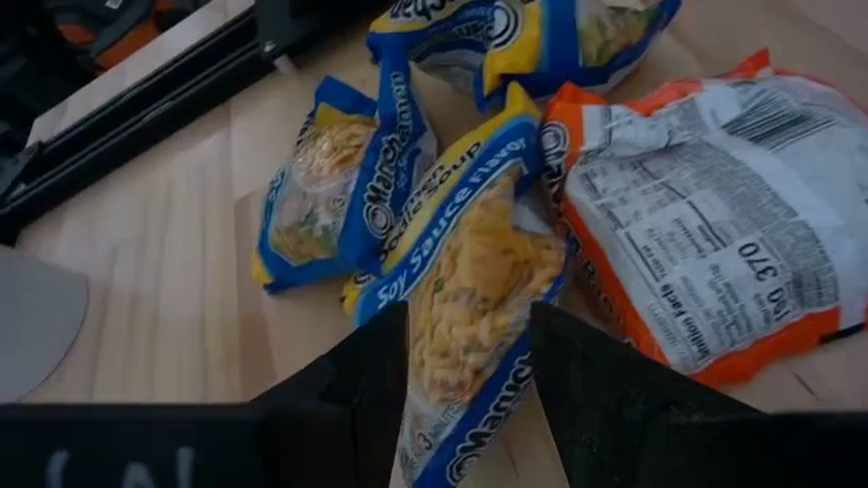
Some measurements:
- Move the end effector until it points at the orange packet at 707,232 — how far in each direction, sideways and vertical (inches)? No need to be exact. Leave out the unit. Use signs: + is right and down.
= [3, -1]
